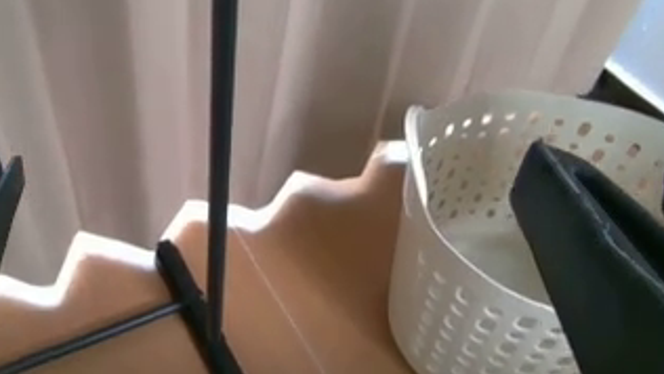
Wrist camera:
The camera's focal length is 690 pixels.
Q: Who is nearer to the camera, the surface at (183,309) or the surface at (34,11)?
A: The surface at (34,11)
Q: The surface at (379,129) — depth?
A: About 1.255 meters
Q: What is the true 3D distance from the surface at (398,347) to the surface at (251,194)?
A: About 0.347 meters
